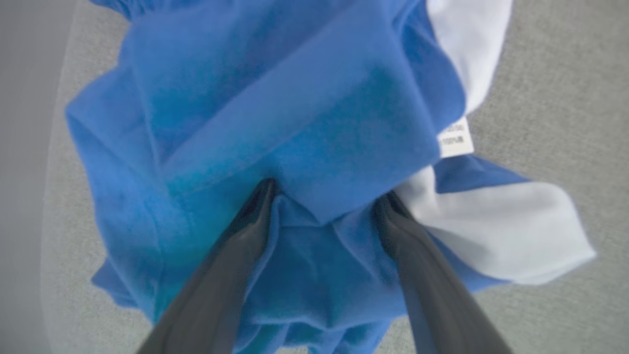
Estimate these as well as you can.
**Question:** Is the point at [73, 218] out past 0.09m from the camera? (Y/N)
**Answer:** Y

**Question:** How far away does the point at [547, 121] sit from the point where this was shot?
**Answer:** 0.098m

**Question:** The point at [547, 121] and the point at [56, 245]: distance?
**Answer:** 0.280m

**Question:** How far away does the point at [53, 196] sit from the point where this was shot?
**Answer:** 0.140m

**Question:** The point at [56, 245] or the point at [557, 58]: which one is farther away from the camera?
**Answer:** the point at [56, 245]

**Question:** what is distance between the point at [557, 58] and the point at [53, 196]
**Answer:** 0.277m

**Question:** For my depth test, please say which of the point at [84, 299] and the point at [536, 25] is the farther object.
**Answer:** the point at [84, 299]

